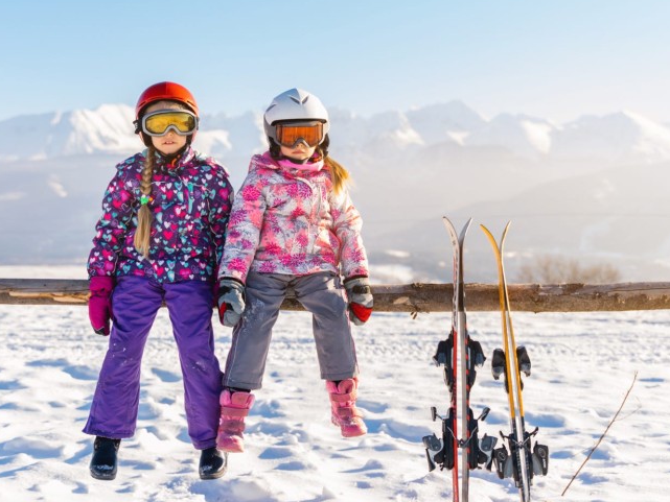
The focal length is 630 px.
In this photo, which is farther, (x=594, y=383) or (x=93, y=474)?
(x=594, y=383)

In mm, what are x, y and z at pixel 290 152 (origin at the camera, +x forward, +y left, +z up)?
(3196, 226, 498)

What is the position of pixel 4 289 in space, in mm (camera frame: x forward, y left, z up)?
(3981, 2049, -241)

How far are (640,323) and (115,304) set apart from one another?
30.9 feet

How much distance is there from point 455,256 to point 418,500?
143 cm

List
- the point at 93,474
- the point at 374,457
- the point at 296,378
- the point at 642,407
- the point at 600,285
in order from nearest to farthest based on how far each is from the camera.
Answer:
1. the point at 93,474
2. the point at 600,285
3. the point at 374,457
4. the point at 642,407
5. the point at 296,378

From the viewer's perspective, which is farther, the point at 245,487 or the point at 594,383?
the point at 594,383

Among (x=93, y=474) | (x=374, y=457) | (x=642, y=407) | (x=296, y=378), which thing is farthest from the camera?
(x=296, y=378)

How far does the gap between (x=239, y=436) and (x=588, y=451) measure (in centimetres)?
268

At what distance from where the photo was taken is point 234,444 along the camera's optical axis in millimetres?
2841

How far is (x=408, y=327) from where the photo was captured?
33.3 feet

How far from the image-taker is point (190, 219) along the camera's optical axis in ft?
10.3

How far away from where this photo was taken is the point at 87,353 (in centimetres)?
795

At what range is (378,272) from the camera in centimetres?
3728

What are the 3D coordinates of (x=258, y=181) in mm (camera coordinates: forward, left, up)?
(3131, 376, 347)

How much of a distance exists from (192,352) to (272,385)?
3365mm

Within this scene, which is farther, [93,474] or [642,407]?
[642,407]

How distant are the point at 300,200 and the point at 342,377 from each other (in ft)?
2.95

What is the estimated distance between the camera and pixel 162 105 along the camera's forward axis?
318cm

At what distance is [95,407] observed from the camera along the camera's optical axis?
307 centimetres

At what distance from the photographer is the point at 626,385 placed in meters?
6.24

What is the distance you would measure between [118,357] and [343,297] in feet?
3.67

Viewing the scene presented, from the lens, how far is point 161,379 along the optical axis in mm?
6557
